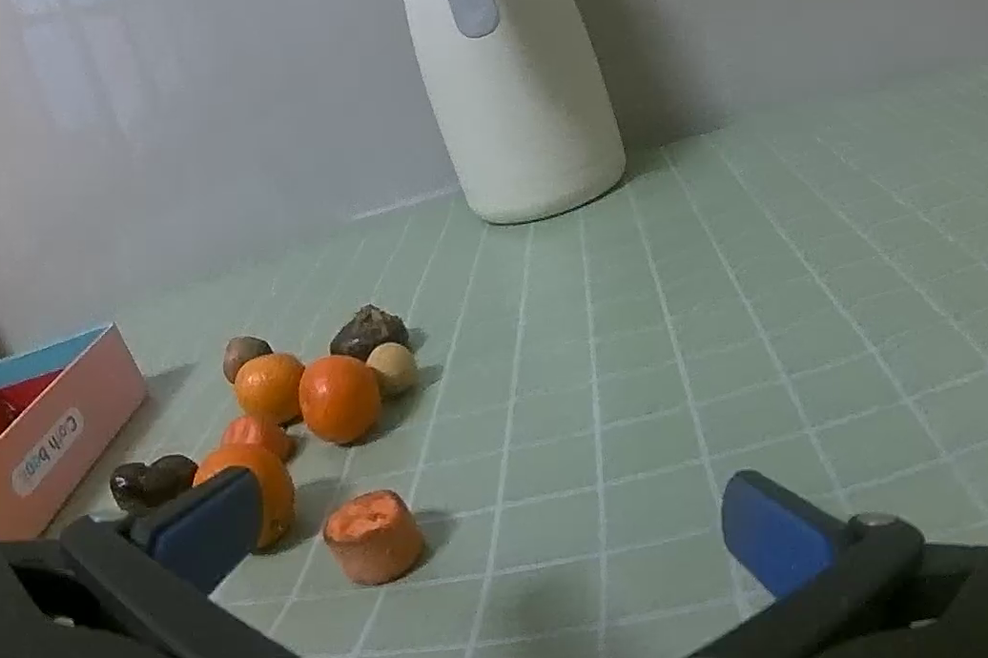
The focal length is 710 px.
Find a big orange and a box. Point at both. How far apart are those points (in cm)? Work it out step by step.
Big orange: at (339, 389), depth ≈ 30.1 cm
Box: at (0, 453), depth ≈ 30.8 cm
Difference across the image ≈ 20.4 cm
Depth difference = 30.8 − 30.1 = 0.7 cm
Distance = √(difference across the image² + depth difference²) = √(20.4² + 0.7²) = 20.4 cm
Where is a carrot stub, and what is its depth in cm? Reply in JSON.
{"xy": [371, 535], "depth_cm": 21.5}
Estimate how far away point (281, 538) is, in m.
0.261
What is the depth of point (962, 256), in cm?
27.5
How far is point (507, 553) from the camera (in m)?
0.215
